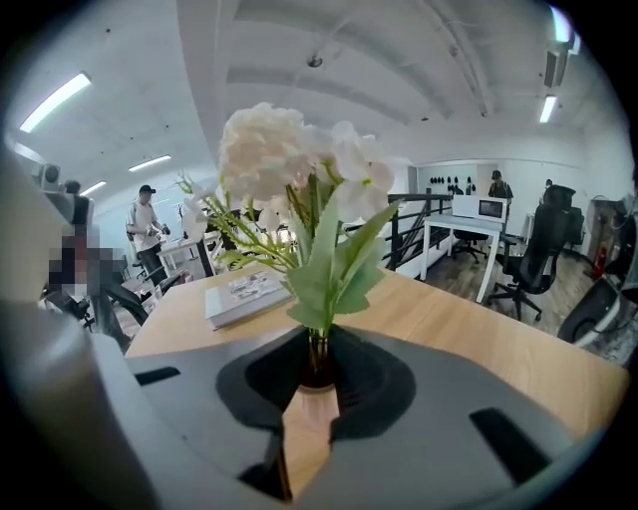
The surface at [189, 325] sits 30.3cm from the camera.
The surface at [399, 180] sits 533.0cm from the camera.
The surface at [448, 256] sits 203.8cm from the camera.
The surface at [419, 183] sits 560.2cm from the camera.
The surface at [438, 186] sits 501.9cm from the camera.
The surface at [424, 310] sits 29.0cm from the camera.
